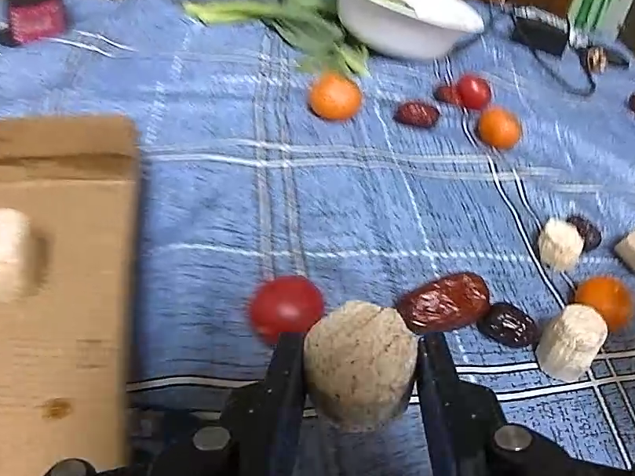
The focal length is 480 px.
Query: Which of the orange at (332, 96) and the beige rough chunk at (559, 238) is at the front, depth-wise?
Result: The beige rough chunk sits closer.
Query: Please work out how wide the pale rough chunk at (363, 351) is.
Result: I'd estimate 2.6 cm.
